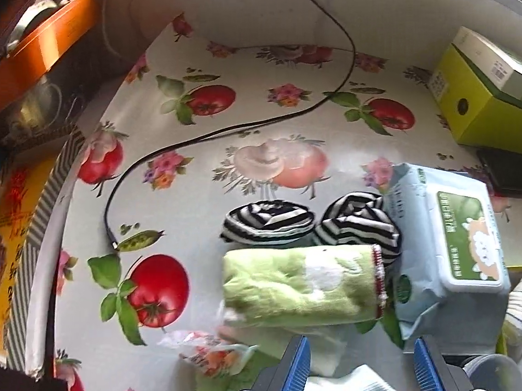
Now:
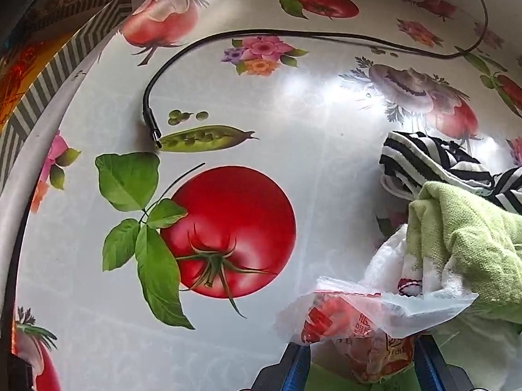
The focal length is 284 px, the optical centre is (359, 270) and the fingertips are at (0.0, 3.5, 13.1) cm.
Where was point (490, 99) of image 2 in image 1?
[351, 133]
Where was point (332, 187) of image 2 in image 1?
[208, 255]
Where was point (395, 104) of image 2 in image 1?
[250, 179]
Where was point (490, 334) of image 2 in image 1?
[309, 333]
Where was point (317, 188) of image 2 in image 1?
[200, 257]
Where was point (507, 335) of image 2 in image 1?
[326, 332]
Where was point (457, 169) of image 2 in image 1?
[269, 224]
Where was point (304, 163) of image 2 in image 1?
[192, 243]
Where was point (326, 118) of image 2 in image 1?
[204, 208]
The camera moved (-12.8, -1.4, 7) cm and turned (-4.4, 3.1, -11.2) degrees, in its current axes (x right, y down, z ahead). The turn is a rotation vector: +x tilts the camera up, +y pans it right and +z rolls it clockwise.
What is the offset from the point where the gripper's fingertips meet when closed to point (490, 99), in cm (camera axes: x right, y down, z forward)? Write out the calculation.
In image 1: (351, 133)
Lens distortion: too large to triangulate
Estimated depth ≈ 23.1 cm
Right of the camera ≈ 13.5 cm
Down from the camera ≈ -17.7 cm
Offset = (right, down, depth) − fingertips = (13.5, -17.7, 23.1) − (0.0, 3.5, 13.1) = (13.5, -21.2, 10.0) cm
Between the fingers? no
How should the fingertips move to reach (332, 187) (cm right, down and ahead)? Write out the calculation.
In image 1: (208, 255)
Lens distortion: too large to triangulate
Estimated depth ≈ 14.8 cm
Right of the camera ≈ -1.5 cm
Down from the camera ≈ -4.5 cm
Offset = (right, down, depth) − fingertips = (-1.5, -4.5, 14.8) − (0.0, 3.5, 13.1) = (-1.5, -8.0, 1.7) cm
Between the fingers? no
